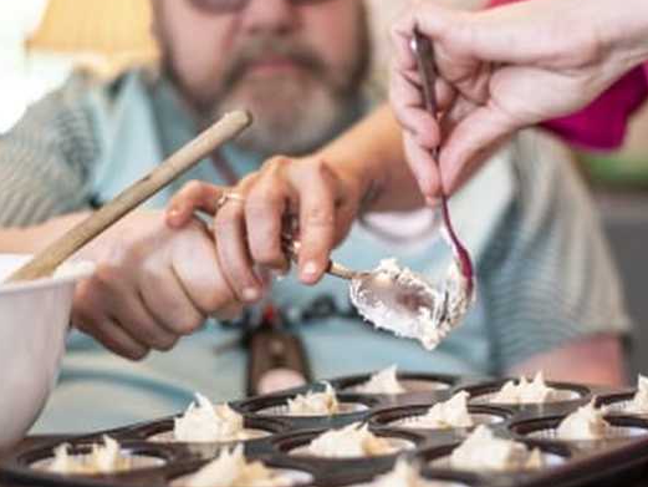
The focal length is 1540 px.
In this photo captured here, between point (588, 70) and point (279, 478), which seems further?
point (588, 70)

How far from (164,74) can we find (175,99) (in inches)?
1.6

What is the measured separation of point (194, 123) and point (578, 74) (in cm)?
111

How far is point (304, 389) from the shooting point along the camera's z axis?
1053 millimetres

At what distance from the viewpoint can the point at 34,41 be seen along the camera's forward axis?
2.84m

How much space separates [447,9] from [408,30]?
0.04m

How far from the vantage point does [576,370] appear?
1955 millimetres

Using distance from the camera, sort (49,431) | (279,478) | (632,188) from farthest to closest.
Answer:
(632,188) → (49,431) → (279,478)

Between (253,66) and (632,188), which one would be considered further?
(632,188)

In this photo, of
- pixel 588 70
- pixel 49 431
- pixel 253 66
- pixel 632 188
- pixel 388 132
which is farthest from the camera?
pixel 632 188

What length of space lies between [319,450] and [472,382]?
249 mm

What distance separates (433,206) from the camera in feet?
3.80

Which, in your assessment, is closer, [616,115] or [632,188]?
[616,115]

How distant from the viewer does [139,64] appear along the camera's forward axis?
217 centimetres

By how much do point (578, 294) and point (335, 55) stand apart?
0.46 metres

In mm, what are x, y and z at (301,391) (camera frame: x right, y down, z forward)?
(-15, 100, 1041)

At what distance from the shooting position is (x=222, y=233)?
1114mm

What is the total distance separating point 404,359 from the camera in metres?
1.85

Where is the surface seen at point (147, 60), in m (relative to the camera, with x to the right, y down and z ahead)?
(-0.27, -0.28, 2.38)

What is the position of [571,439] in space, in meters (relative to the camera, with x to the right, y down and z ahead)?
(0.14, 0.11, 0.87)

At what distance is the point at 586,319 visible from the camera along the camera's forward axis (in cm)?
197

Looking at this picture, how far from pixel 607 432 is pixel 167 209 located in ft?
1.26

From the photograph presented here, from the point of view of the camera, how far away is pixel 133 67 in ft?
6.83
